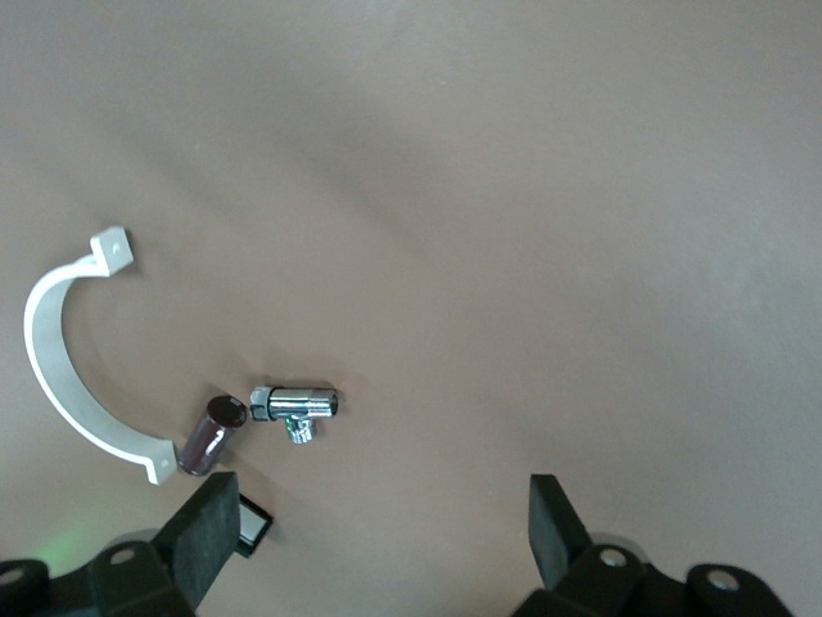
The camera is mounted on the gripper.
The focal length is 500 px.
would 10 cm of forward travel leave the gripper short of the white curved clip
Write 1 for yes and 0 for no. Answer: 1
The white curved clip sits on which side of the fingers, left or right? Answer: Left.
